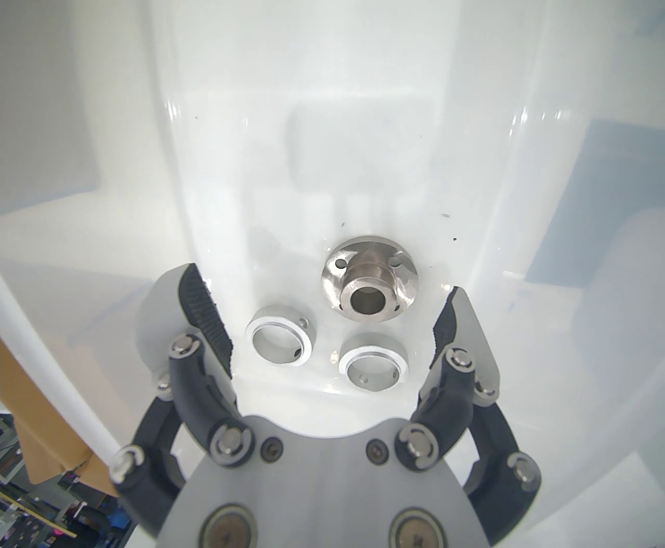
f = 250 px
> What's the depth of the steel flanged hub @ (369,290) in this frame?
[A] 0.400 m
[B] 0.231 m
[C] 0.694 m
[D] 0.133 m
[D] 0.133 m
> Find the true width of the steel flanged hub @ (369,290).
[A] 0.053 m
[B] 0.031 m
[A] 0.053 m
